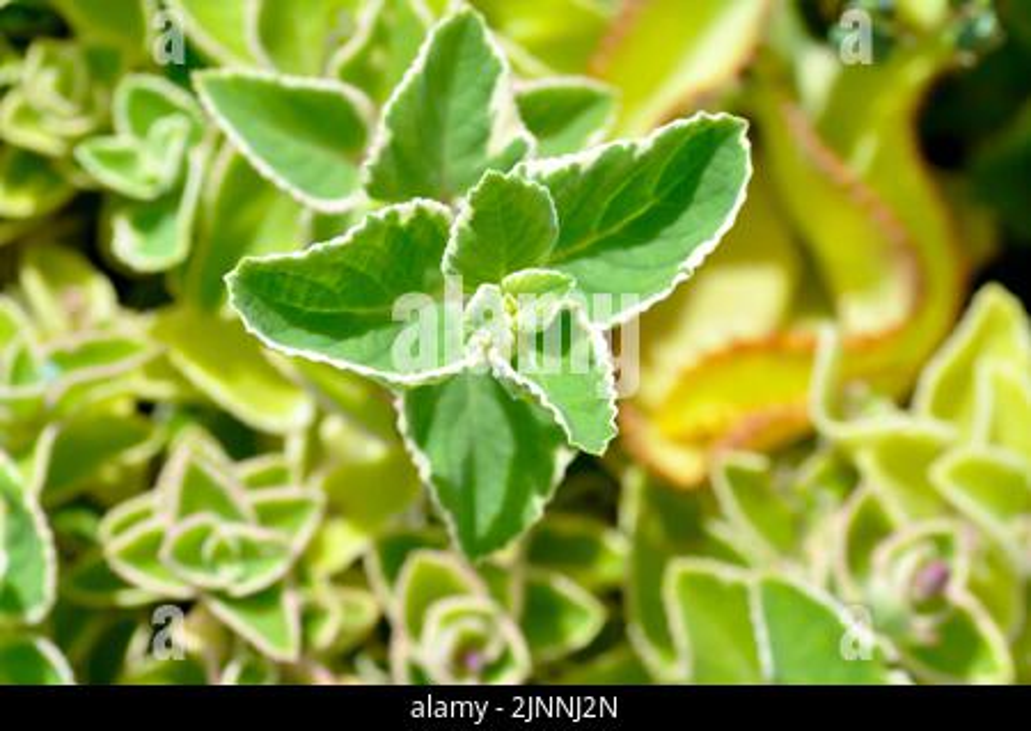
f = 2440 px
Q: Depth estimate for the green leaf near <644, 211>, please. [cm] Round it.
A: 39 centimeters
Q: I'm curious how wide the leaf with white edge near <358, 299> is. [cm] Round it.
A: 2 centimeters
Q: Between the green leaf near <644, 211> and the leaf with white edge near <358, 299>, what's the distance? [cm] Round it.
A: 5 centimeters
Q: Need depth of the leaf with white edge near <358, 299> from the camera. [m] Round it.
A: 0.38 meters
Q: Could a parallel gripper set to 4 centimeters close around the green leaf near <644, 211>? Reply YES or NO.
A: YES
